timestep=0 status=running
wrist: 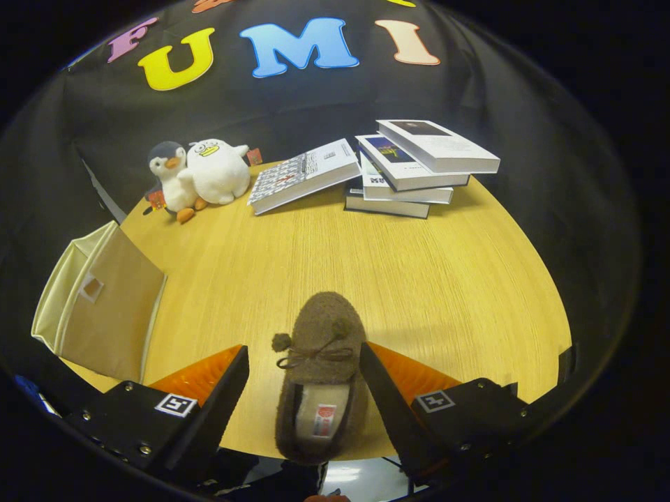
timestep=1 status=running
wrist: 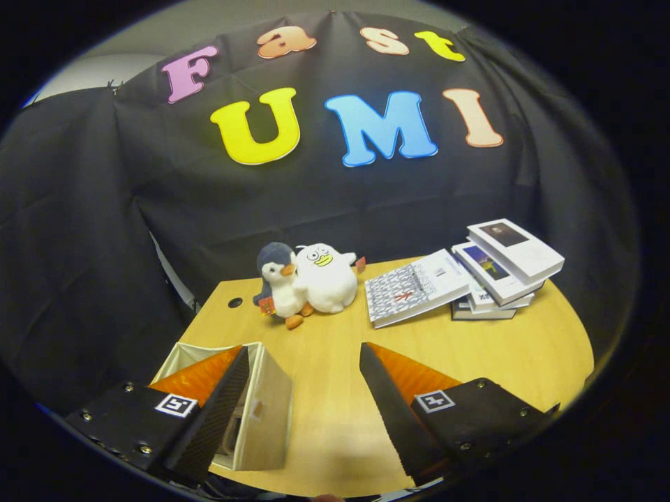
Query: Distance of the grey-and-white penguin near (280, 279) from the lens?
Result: 52.9cm.
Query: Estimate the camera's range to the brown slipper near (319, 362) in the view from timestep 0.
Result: 19.8cm.
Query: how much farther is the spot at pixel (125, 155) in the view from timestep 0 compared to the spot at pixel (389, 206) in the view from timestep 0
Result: 16.1cm.
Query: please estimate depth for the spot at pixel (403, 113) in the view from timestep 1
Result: 65.3cm.
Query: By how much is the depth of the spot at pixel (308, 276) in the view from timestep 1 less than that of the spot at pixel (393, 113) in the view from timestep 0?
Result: 11.5cm.
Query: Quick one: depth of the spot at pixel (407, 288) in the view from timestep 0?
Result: 32.6cm.
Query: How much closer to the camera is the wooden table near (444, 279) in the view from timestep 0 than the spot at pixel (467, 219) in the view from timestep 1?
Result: 50.0cm.
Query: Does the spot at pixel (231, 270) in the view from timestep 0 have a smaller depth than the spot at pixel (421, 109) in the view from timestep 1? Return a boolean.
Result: True
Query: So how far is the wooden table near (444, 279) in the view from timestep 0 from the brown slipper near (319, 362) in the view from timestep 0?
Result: 23.9cm.
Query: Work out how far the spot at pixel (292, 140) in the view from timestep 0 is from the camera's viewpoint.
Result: 73.5cm.
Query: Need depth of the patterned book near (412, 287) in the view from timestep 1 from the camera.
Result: 53.4cm.
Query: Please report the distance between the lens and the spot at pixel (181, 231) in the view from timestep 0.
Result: 47.9cm.
